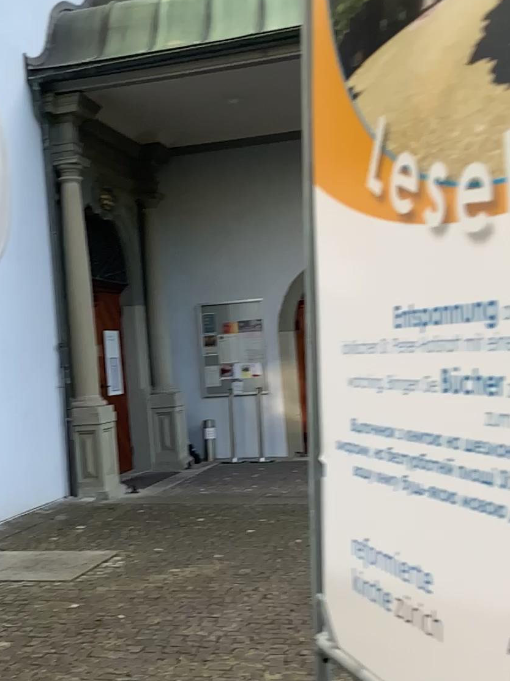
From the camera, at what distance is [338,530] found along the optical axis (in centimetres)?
108

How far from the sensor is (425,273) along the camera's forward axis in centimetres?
90

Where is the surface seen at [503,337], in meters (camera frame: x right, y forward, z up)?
(0.20, 0.80, 0.00)

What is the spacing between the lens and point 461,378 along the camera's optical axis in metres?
0.85

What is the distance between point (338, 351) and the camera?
1.06 m

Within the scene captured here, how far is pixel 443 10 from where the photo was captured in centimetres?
86

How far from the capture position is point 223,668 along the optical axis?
171 inches

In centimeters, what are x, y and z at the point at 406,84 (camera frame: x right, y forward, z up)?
(14, 91, 23)

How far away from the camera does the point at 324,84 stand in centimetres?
110

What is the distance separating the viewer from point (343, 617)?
1.07m

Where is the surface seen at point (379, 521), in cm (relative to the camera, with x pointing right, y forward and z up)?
(13, 99, -18)

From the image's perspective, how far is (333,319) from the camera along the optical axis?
3.50 feet
